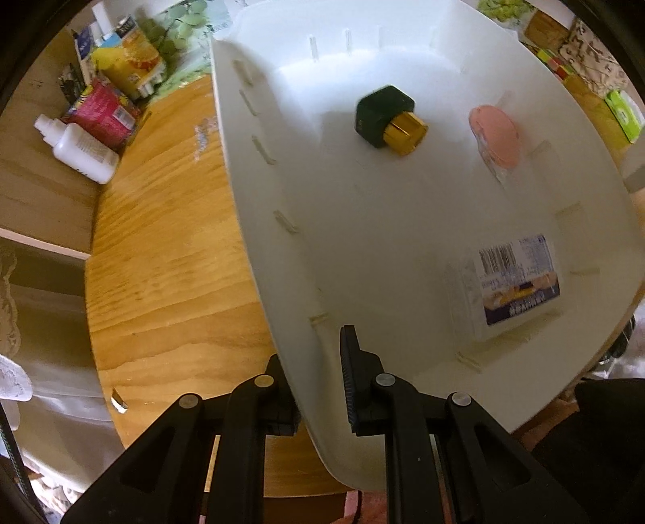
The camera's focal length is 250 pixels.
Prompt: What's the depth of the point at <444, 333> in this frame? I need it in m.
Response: The camera is 0.145 metres from the point at <444, 333>.

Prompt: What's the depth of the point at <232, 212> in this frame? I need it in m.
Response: The camera is 0.192 metres from the point at <232, 212>.

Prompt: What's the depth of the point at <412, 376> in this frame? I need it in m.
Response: The camera is 0.144 metres from the point at <412, 376>.

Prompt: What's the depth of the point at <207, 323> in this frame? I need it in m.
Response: The camera is 0.180 metres from the point at <207, 323>.

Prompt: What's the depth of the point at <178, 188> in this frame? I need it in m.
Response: The camera is 0.203 metres from the point at <178, 188>.

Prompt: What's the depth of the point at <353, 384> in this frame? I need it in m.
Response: The camera is 0.075 metres from the point at <353, 384>.

